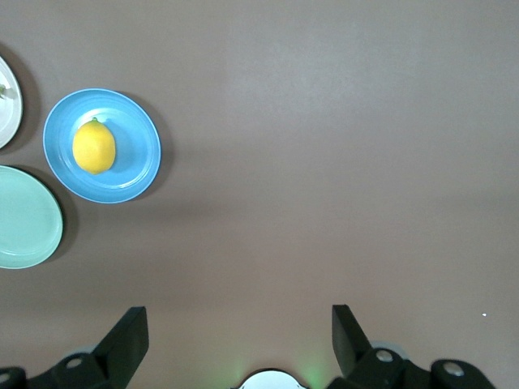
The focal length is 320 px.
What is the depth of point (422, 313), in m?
0.68
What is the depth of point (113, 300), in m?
0.65
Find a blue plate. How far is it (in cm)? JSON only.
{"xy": [139, 166], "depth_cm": 56.7}
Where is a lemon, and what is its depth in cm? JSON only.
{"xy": [94, 148], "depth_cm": 51.5}
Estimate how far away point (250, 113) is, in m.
0.56
